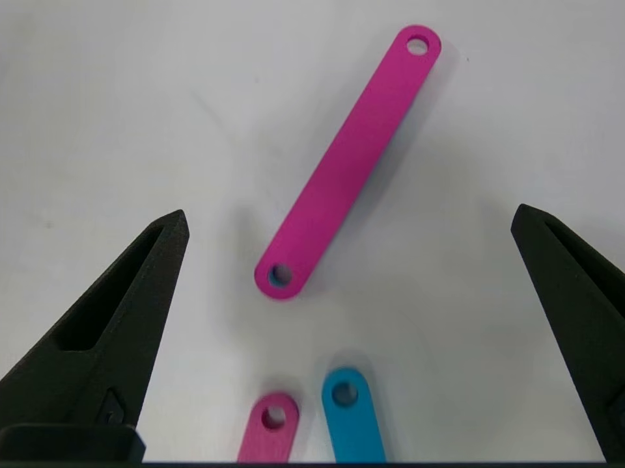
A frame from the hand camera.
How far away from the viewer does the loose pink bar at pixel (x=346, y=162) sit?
Relative to the camera, the loose pink bar at pixel (x=346, y=162) sits at a depth of 0.170 metres.

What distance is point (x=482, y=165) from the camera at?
By my estimate, point (x=482, y=165) is 0.181 metres from the camera.

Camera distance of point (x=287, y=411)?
The distance from the camera to point (x=287, y=411) is 0.156 metres.

